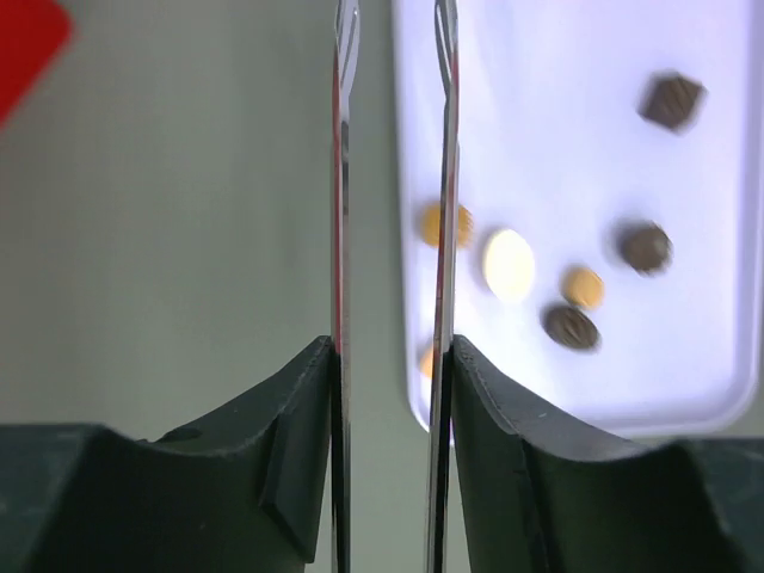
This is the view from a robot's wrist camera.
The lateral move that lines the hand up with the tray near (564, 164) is 104 millimeters right.
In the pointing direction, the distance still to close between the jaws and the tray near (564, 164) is 158 millimeters.
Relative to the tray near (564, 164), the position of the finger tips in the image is lower.
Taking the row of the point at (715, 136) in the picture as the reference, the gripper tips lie below it.
